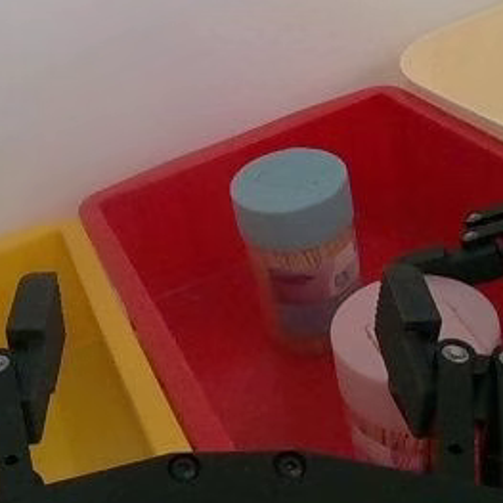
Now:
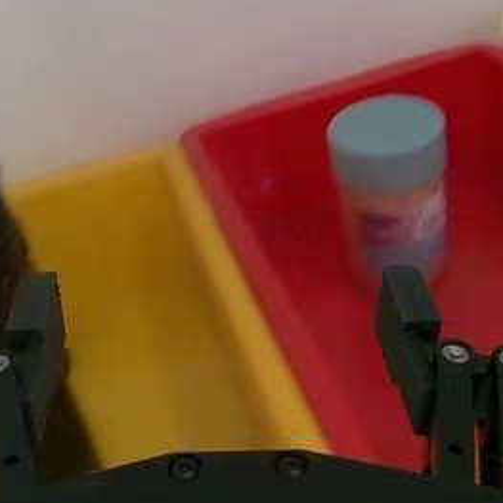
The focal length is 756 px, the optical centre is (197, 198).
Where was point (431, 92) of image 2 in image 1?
[332, 142]
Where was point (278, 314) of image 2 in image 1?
[186, 397]
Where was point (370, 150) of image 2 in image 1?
[273, 207]
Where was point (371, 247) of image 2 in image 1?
[287, 307]
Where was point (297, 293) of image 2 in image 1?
[215, 362]
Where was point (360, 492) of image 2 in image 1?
on the gripper
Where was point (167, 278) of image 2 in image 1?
[78, 357]
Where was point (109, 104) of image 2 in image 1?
[3, 178]
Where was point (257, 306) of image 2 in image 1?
[164, 389]
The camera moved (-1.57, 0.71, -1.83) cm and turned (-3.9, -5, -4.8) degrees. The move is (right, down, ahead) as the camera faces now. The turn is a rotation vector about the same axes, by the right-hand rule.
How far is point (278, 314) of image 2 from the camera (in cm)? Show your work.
Match in image 1: (186, 397)
Lens distortion: small
Without the rotation = (186, 397) rotated by (3.9, 5, 4.8) degrees = (237, 344)
Disparity in x = 237 - 278 = -41 px
Pixels from centre = 237 - 197 = 40 px
Depth = (focal length * move right - pixels from centre * move ahead) / disparity = (756 * (-1.57) - 40 * (-1.83)) / (-41) = (-1186.92 - (-73.2)) / (-41) = -1113.72 / (-41) = 27.2 cm
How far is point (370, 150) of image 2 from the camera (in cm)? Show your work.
Match in image 1: (273, 207)
Lens distortion: small
Without the rotation = (273, 207) rotated by (3.9, 5, 4.8) degrees = (342, 165)
Disparity in x = 342 - 370 = -28 px
Pixels from centre = 342 - 197 = 145 px
Depth = (focal length * move right - pixels from centre * move ahead) / disparity = (756 * (-1.57) - 145 * (-1.83)) / (-28) = (-1186.92 - (-265.35)) / (-28) = -921.57 / (-28) = 32.9 cm
